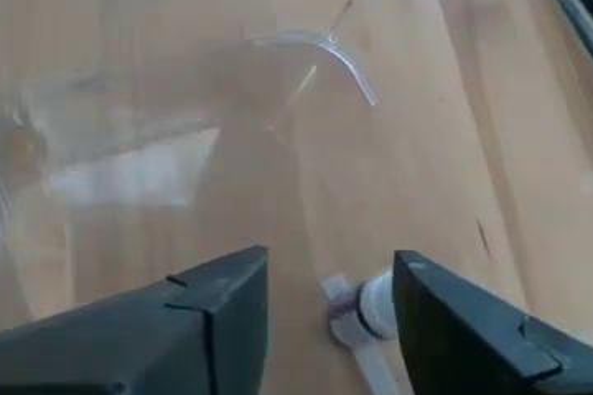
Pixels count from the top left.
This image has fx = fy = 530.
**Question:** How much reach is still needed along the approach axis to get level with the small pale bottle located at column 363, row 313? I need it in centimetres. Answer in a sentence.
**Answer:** The fingertips would draw level with the small pale bottle located at column 363, row 313 after a forward move of 5.0 centimetres.

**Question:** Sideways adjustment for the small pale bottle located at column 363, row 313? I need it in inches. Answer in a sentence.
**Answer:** Taken left-right from the claw, the small pale bottle located at column 363, row 313 is located 0.5 inches to the right.

